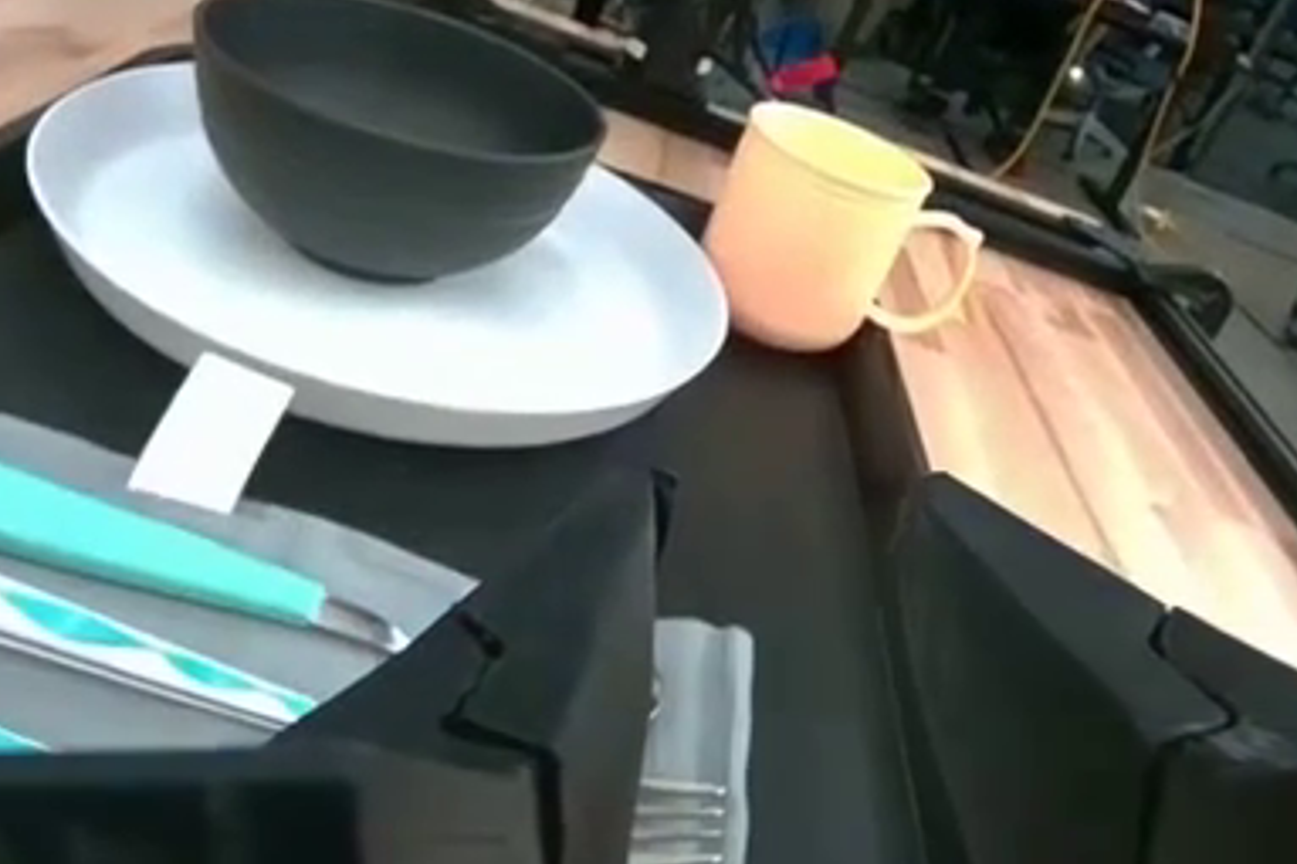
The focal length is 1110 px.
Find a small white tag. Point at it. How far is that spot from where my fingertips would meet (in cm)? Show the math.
Where the fingertips would meet: at (803, 535), depth ≈ 10.9 cm
Small white tag: at (218, 421), depth ≈ 28.9 cm
Ahead = object depth − fingertip depth = 28.9 − 10.9 = 18.0 cm
Right of the fingertips ≈ -13.6 cm
Down from the fingertips ≈ 0.1 cm
Straight-line distance = √(ahead² + right² + down²) = √(18.0² + (-13.6)² + 0.1²) = 22.6 cm
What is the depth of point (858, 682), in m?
0.34
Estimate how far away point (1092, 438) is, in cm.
55.9
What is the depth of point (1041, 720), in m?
0.07
